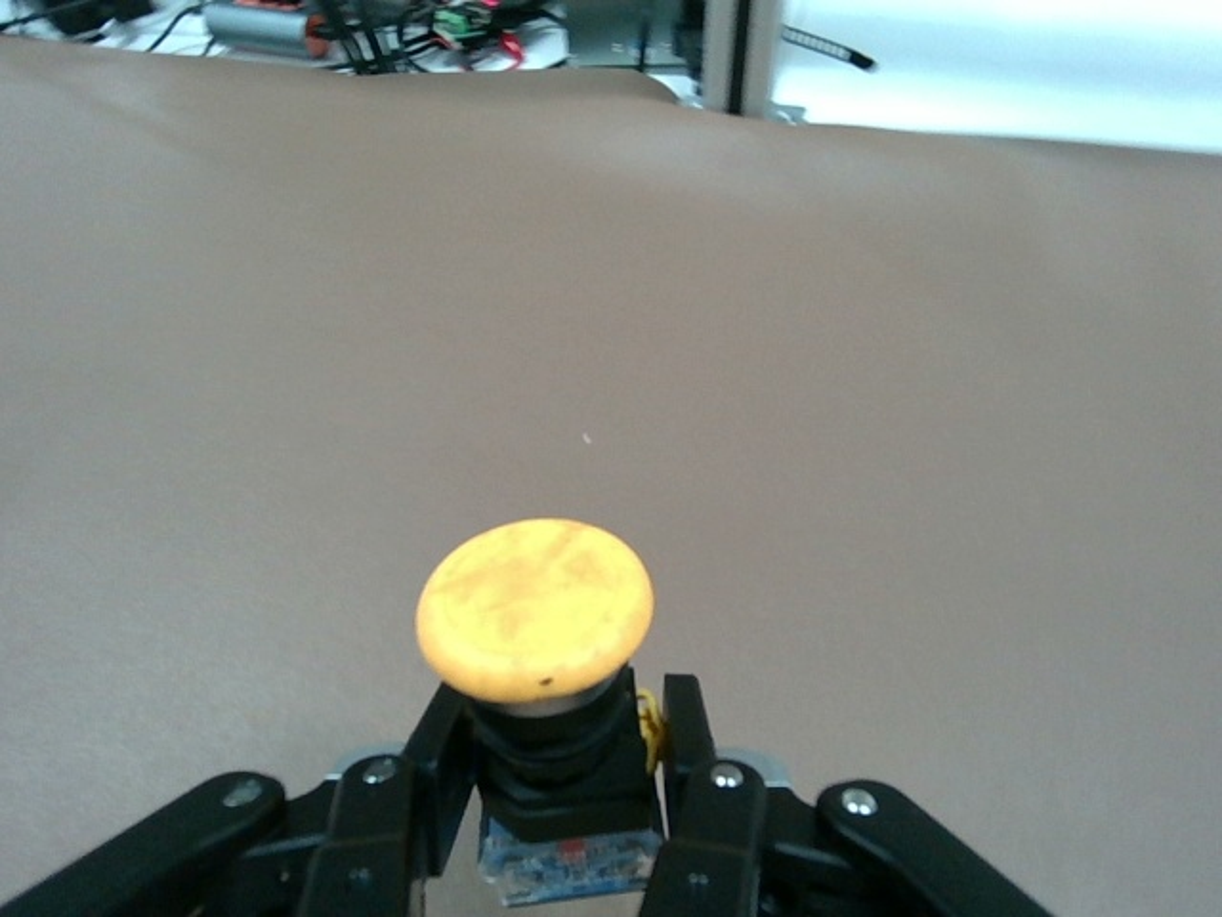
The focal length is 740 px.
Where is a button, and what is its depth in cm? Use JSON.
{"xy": [537, 608], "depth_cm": 11.7}
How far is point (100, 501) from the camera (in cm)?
28.5
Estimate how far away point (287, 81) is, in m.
0.526
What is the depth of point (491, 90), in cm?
50.0
